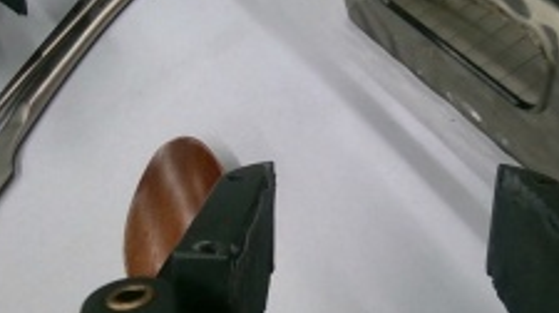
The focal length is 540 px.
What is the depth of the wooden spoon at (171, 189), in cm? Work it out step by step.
Real size ~ 5.1 cm
Endpoints: (125, 265), (201, 142)
Size in pixels = sqrt((201 - 125)**2 + (265 - 142)**2) = 145 px
Depth = focal length * real size / size in pixels = 540 * 5.1 / 145 = 19.0 cm
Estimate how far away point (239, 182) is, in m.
0.092
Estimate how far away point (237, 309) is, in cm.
7.0
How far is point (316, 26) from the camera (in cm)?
25.3
